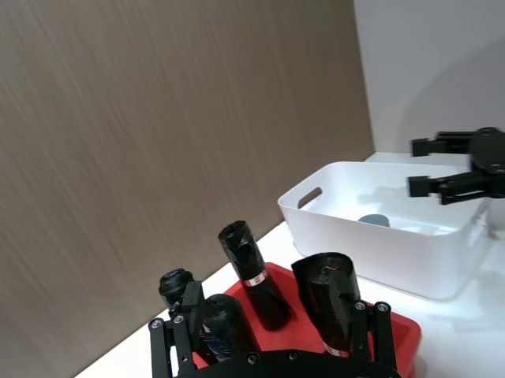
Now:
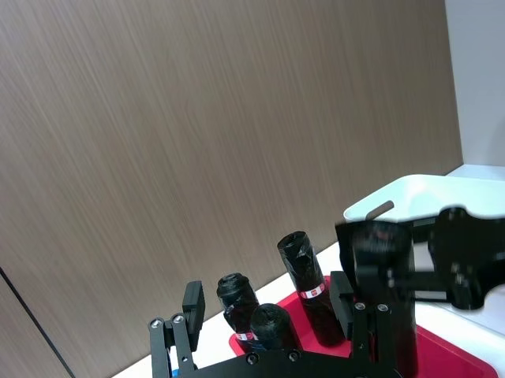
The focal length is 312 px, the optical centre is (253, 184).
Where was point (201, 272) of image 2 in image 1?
[134, 271]
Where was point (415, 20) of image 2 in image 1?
[331, 19]
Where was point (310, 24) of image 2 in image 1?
[237, 15]
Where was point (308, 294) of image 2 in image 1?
[251, 281]
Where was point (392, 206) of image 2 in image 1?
[320, 192]
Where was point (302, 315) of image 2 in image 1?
[247, 302]
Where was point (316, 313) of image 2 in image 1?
[260, 299]
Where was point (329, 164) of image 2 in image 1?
[261, 155]
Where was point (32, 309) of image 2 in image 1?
out of view
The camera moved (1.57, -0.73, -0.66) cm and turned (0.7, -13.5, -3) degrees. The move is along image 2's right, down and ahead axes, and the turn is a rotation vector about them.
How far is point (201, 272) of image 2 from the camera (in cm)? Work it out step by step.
In image 1: (134, 271)
Lens distortion: small
With the camera's turn undone = (134, 271) rotated by (-0.7, 13.5, 3) degrees = (208, 266)
Shift in x = 208 - 201 = 7 px, too small to triangulate
Depth: about 55.8 cm
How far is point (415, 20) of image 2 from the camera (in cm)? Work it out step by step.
In image 1: (331, 19)
Lens distortion: small
With the camera's turn undone = (331, 19) rotated by (-0.7, 13.5, 3) degrees = (424, 15)
Shift in x = 424 - 415 = 9 px, too small to triangulate
Depth: about 70.0 cm
